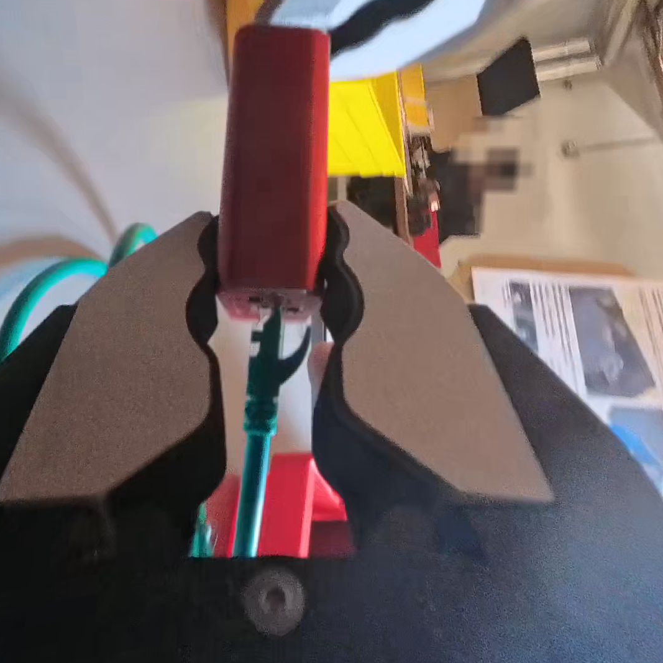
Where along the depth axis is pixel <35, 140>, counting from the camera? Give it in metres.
0.163 metres

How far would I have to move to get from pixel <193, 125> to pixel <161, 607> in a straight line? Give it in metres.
0.284 metres

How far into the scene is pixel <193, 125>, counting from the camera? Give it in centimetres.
28.1 centimetres

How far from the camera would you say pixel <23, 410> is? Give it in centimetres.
7.2 centimetres

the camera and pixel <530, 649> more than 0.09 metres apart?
no

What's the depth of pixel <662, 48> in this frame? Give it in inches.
170.6 inches

